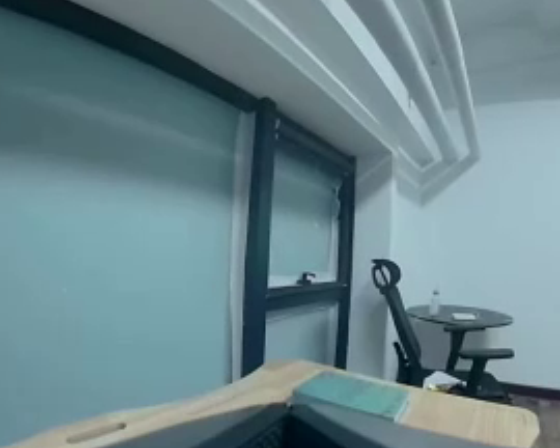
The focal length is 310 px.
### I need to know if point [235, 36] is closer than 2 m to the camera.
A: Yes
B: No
A

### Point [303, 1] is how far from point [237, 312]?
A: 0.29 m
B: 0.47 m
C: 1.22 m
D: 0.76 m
C

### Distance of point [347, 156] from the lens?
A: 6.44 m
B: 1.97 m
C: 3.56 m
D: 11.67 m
B

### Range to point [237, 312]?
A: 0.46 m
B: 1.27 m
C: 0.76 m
B

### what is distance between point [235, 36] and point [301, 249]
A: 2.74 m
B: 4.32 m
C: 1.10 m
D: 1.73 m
C

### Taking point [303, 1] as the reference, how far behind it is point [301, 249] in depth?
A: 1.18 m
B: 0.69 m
B

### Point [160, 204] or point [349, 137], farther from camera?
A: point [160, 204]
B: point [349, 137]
B

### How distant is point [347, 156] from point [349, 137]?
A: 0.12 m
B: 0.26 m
B

